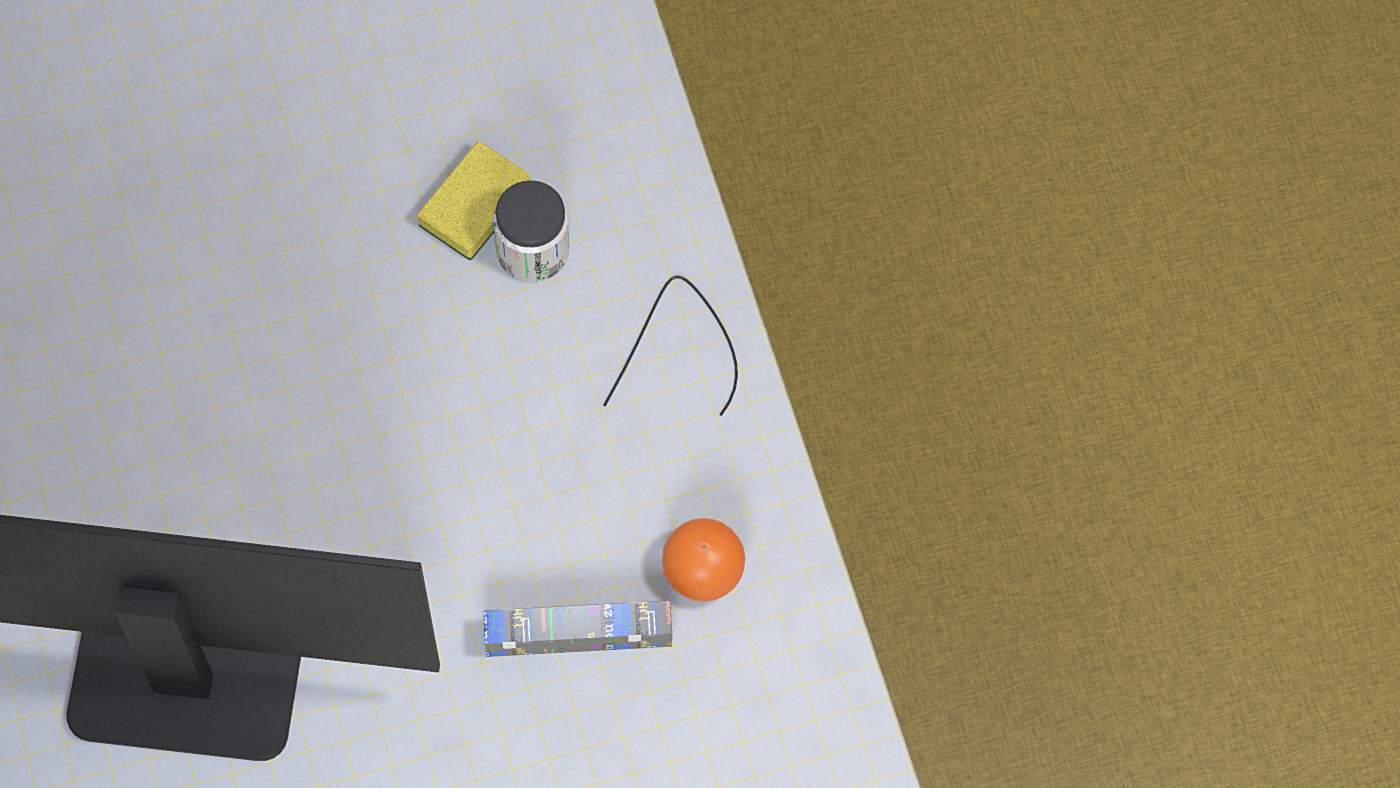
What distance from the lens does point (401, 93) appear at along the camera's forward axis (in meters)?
3.468

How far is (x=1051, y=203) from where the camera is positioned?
4262mm

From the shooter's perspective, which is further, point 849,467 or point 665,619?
point 849,467

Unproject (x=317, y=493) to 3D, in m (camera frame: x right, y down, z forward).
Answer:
(-0.389, 0.101, 3.304)

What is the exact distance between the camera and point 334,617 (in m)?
2.993

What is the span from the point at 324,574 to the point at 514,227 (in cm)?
56.1

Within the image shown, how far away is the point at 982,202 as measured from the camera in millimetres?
4260

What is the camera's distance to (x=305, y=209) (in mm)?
3417

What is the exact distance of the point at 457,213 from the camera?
338.7 cm

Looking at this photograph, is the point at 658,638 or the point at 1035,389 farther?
the point at 1035,389

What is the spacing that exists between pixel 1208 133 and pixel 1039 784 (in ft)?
3.020

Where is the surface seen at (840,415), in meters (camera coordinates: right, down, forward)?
(0.179, 0.027, 4.149)

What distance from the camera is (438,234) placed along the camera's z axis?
133.56 inches

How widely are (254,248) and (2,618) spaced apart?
50.4 cm

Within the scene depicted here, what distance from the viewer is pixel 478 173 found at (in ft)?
11.166

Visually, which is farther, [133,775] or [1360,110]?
[1360,110]

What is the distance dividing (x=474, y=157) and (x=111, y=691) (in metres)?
0.672
